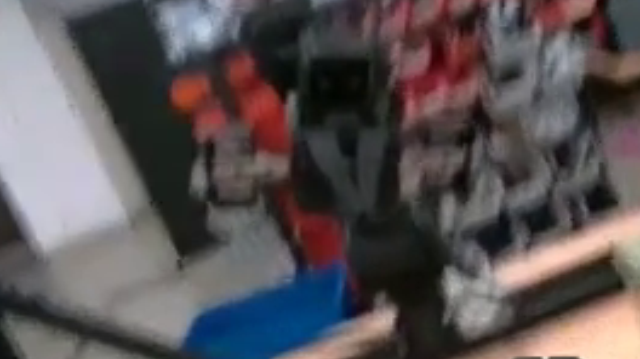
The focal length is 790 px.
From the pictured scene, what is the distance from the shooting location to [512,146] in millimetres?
2342

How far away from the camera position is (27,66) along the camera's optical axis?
490.4 cm

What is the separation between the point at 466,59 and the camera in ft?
7.485

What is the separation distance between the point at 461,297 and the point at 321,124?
0.279 m

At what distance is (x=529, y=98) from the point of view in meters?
2.228

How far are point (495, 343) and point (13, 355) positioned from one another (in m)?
0.429

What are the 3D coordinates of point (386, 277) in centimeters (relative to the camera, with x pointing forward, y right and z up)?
(71.0, 6.2, -9.0)

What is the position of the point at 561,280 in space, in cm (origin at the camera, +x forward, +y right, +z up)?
(75.4, 24.3, -10.0)

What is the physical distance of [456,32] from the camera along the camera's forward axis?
2266 millimetres

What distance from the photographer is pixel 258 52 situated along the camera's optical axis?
0.595 metres

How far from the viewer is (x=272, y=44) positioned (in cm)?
58.9

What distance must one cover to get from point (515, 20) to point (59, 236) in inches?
143.78

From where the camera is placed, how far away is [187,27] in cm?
290.6

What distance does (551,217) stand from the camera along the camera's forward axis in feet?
7.637

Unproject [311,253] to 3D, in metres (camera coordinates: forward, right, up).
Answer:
(2.912, -0.020, -0.274)

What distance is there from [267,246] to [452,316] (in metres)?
2.461

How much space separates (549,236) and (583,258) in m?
1.624

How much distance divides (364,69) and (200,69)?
7.408 ft
